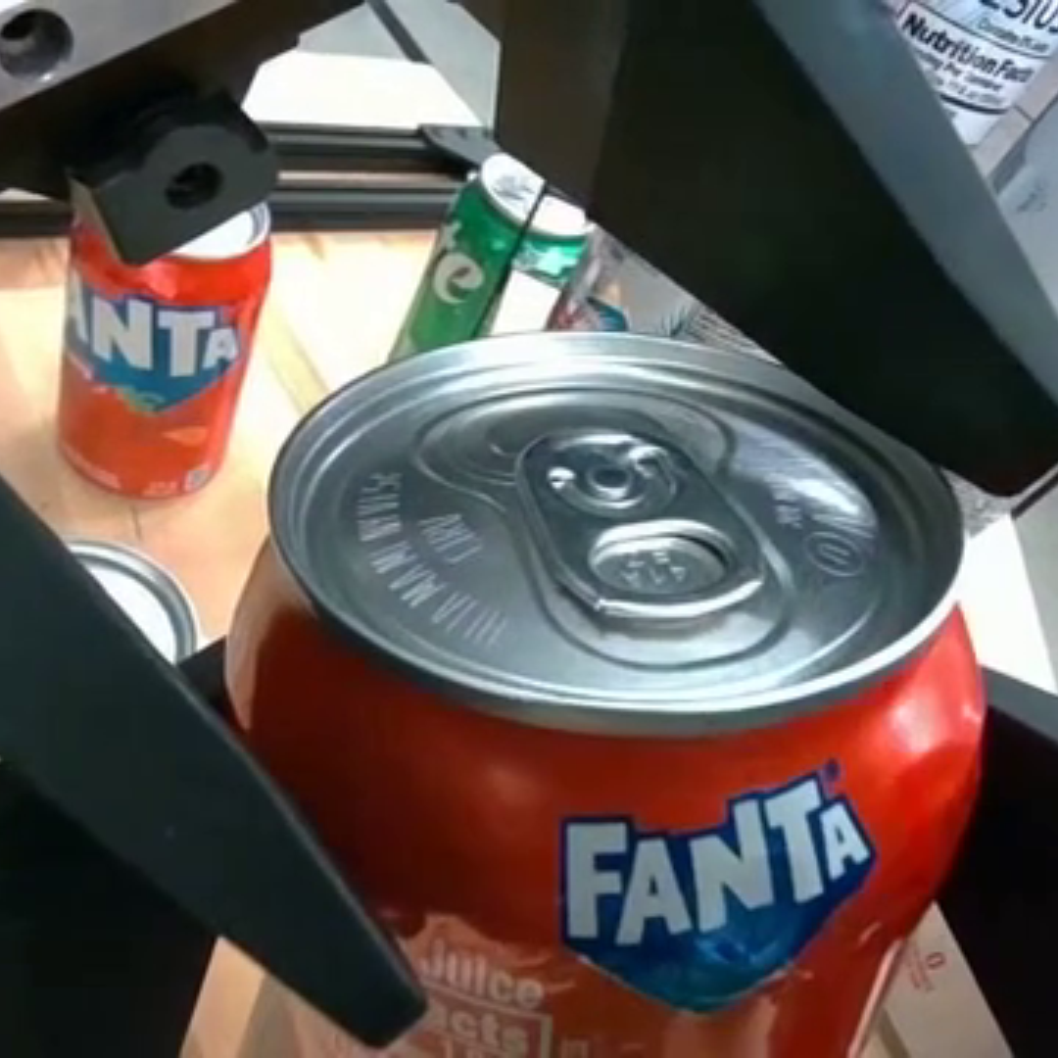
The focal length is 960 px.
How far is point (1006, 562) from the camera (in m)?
0.315
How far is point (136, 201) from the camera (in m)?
0.109
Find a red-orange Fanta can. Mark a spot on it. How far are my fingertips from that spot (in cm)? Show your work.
Where the fingertips would meet: at (594, 680), depth ≈ 10.9 cm
Red-orange Fanta can: at (592, 733), depth ≈ 6.6 cm
Ahead = object depth − fingertip depth = 6.6 − 10.9 = -4.3 cm
Right of the fingertips ≈ -0.4 cm
Down from the fingertips ≈ -0.4 cm
Straight-line distance = √(ahead² + right² + down²) = √((-4.3)² + (-0.4)² + (-0.4)²) = 4.3 cm
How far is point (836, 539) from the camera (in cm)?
7.9
